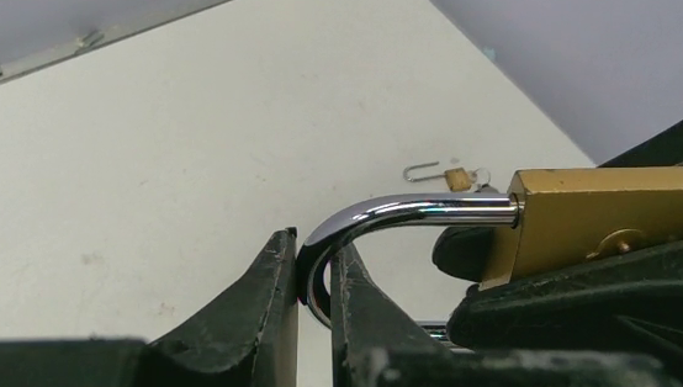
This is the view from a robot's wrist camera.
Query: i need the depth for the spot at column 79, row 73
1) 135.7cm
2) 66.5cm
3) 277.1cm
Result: 2
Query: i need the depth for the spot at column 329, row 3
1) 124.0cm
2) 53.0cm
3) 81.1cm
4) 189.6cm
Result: 3
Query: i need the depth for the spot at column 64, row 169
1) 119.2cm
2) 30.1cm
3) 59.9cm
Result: 3
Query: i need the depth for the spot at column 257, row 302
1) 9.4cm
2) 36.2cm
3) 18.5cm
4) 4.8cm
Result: 1
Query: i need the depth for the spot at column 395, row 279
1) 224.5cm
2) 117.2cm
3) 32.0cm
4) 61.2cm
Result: 4
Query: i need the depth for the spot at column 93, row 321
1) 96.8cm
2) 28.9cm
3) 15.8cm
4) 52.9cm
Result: 4
